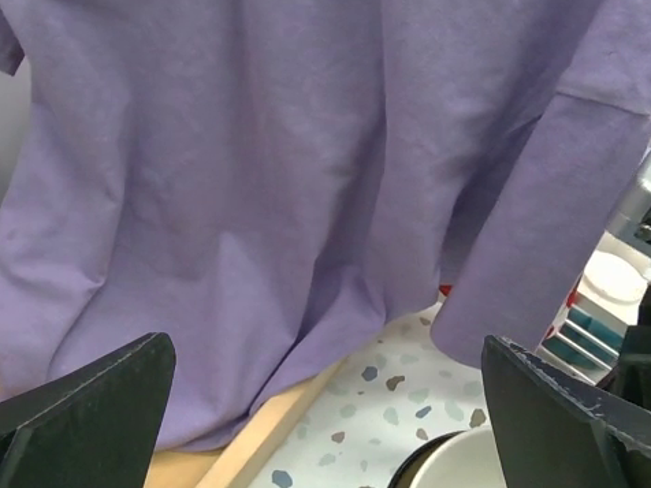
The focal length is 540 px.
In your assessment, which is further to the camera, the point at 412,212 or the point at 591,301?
the point at 591,301

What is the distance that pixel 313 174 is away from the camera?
305mm

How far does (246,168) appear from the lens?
1.068 feet

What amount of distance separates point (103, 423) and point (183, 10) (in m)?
0.233

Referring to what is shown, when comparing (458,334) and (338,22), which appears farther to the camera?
(458,334)

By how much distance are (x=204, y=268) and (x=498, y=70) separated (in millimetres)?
221

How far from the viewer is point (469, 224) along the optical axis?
0.336 meters

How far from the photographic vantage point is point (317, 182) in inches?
12.15

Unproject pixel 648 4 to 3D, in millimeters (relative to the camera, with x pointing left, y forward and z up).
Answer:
(-124, 198, 92)

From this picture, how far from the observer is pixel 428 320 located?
0.493 metres

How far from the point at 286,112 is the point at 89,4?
111 mm

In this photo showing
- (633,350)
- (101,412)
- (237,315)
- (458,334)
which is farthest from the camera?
(237,315)

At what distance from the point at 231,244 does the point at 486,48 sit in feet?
0.651

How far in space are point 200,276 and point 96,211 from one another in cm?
7.8

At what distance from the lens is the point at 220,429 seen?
14.57 inches

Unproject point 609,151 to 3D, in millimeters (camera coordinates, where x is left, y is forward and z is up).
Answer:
(-123, 225, 40)

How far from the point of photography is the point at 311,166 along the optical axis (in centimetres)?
30.3

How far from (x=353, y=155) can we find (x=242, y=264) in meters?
0.112

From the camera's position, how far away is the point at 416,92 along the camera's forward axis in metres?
0.254

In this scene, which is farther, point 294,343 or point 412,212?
point 294,343

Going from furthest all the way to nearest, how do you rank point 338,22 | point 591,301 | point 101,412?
point 591,301
point 338,22
point 101,412

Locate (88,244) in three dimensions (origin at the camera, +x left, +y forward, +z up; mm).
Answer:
(144, 332, 0)

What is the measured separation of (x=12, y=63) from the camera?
0.356m
